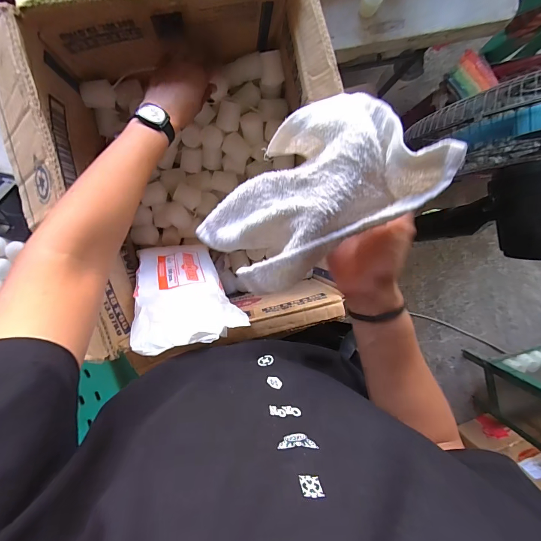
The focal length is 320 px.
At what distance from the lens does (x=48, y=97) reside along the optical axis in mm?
409

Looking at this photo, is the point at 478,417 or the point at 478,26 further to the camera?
the point at 478,417

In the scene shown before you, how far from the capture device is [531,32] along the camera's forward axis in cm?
102.1

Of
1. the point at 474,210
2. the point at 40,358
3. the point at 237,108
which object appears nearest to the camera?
the point at 40,358

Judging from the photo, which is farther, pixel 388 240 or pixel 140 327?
pixel 140 327

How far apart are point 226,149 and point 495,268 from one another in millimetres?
1589

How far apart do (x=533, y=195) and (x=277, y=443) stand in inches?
20.48

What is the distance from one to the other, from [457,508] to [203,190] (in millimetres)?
554

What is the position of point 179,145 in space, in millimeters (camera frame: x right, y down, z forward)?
(-166, -227, 590)

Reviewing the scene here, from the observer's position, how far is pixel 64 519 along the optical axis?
0.552ft

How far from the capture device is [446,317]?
1628 millimetres

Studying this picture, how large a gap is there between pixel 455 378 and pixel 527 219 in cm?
137.7

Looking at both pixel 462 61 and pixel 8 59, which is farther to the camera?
pixel 462 61

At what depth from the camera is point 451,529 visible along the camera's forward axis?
0.190m

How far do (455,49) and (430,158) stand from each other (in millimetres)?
1610

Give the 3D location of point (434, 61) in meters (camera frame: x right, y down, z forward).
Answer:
(0.723, -0.922, 1.434)

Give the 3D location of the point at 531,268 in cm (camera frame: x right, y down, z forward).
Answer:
(122.8, -0.9, 152.7)

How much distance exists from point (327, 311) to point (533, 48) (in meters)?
1.430

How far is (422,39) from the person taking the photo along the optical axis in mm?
699

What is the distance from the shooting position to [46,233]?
0.263 meters

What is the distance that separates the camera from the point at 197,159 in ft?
1.971

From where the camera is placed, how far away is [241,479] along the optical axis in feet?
0.646

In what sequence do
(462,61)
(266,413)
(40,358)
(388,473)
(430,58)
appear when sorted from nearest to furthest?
(40,358) < (388,473) < (266,413) < (462,61) < (430,58)
